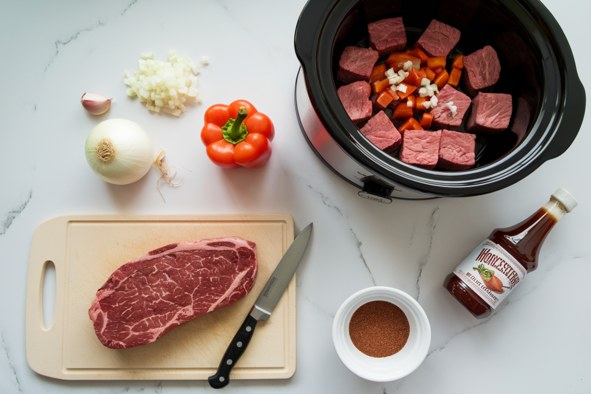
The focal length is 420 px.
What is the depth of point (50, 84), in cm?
51.6
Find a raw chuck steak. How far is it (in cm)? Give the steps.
Position in the image: (172, 289)
Edge pixels: (94, 324), (256, 251)
Span in pixels = sqrt((256 - 94)^2 + (324 - 251)^2) = 178 px
Actual span ≈ 20.2 cm
Distance = focal length * actual span / span in pixels = 420 * 20.2 / 178 = 47.7 cm
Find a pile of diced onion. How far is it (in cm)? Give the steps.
Position in the image: (164, 82)
Edge pixels: (123, 81), (196, 82)
Span in pixels = sqrt((196 - 123)^2 + (82 - 81)^2) = 73 px
Actual span ≈ 8.6 cm
Distance = focal length * actual span / span in pixels = 420 * 8.6 / 73 = 49.5 cm
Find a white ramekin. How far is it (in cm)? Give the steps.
Position in the image: (393, 361)
Edge pixels: (333, 331), (429, 342)
Span in pixels = sqrt((429 - 333)^2 + (342 - 331)^2) = 97 px
Actual span ≈ 10.6 cm
Distance = focal length * actual span / span in pixels = 420 * 10.6 / 97 = 45.9 cm
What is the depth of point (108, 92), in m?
0.515
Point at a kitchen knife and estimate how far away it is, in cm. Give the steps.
Position in the image: (263, 306)
Edge pixels: (213, 387), (311, 223)
Span in pixels = sqrt((311 - 213)^2 + (387 - 223)^2) = 191 px
Actual span ≈ 22.0 cm
Distance = focal length * actual span / span in pixels = 420 * 22.0 / 191 = 48.4 cm
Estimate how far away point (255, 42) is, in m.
0.514
